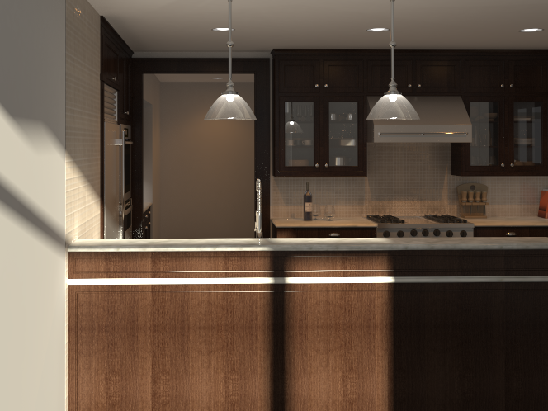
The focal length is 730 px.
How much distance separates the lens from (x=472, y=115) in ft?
23.8

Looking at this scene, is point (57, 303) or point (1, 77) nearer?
point (1, 77)

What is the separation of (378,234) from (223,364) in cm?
306

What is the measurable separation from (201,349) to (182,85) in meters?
7.14

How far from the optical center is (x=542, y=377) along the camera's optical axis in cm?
436

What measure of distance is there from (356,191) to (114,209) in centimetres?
267

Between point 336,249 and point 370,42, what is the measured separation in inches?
121

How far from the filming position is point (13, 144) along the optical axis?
2.88 m

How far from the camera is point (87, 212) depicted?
468cm

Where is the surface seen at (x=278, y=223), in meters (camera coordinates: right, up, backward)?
(0.04, -0.16, -6.96)

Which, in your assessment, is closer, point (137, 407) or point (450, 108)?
point (137, 407)

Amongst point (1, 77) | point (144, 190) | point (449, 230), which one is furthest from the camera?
point (144, 190)

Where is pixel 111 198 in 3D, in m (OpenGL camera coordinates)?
(-1.30, 0.05, -5.80)

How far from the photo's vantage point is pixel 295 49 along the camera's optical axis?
7.04 m

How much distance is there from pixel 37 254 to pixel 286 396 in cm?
169

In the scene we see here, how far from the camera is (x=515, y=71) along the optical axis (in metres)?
7.27

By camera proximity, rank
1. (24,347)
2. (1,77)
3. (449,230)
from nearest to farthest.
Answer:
(1,77)
(24,347)
(449,230)

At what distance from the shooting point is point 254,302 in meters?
4.18

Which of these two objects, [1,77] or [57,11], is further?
[57,11]

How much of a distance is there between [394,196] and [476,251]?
333 cm

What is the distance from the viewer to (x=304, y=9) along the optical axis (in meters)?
4.96

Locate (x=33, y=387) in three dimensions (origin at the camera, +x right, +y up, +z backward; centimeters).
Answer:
(-108, -82, -331)

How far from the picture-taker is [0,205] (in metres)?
2.72
